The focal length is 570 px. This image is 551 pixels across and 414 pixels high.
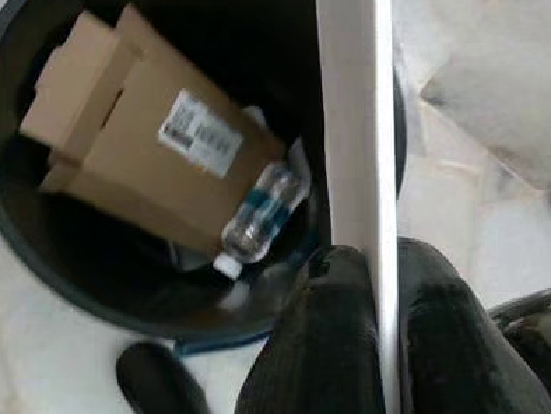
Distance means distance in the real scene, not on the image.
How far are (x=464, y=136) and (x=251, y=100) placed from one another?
302 mm

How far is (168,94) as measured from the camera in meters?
0.500

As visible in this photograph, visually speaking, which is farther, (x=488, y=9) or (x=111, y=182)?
(x=488, y=9)

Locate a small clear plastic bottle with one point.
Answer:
(259, 213)

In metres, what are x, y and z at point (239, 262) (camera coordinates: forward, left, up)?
(0.590, 0.037, -0.057)

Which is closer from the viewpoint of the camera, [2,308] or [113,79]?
[113,79]

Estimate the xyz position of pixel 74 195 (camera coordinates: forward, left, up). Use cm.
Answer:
(45.5, 15.6, 0.9)

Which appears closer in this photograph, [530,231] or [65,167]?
[65,167]

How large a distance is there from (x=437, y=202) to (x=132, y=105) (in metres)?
0.406

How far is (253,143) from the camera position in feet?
1.969

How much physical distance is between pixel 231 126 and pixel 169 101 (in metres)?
0.084

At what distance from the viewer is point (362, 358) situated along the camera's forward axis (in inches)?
2.41

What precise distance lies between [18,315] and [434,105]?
1.799 ft

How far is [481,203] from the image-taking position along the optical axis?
0.721m

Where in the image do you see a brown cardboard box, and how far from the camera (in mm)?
[139,139], 486 mm

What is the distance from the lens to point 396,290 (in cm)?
7.1

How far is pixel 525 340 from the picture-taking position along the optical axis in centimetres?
32.0

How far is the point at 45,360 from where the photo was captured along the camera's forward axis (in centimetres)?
62.5

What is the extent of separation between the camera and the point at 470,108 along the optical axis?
0.732 meters
